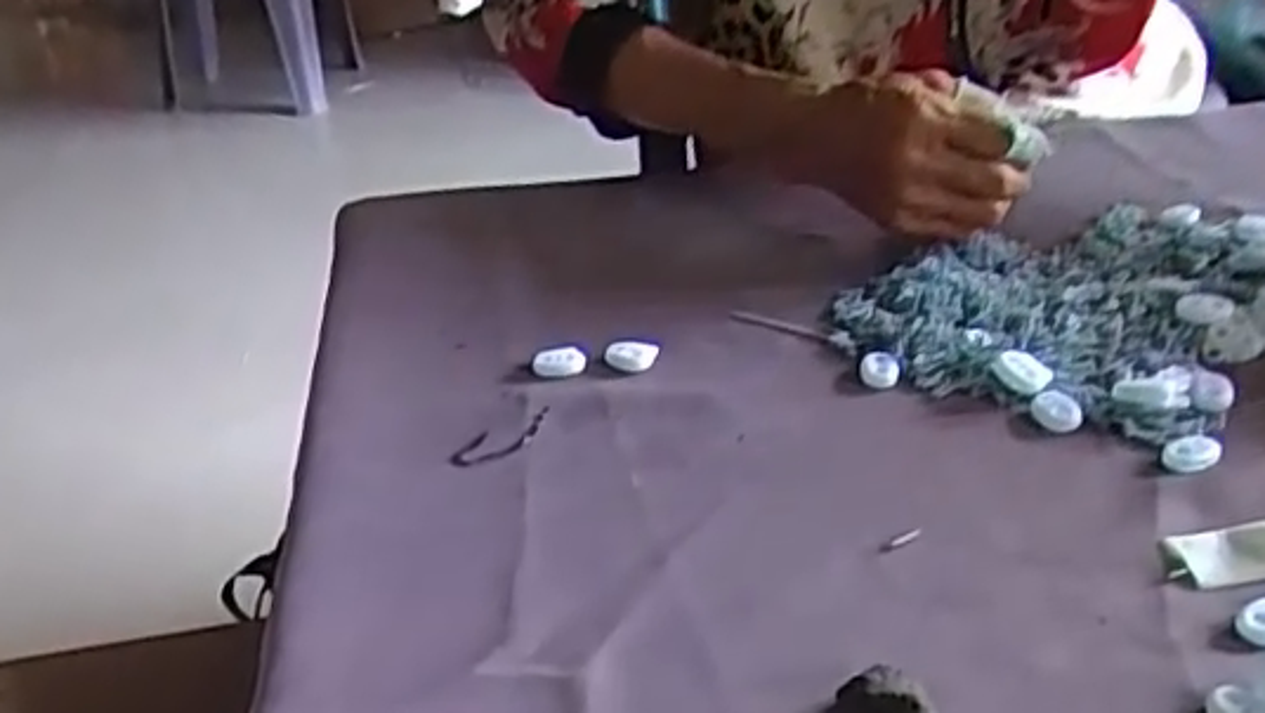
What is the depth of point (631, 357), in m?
0.574
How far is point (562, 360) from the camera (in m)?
0.577
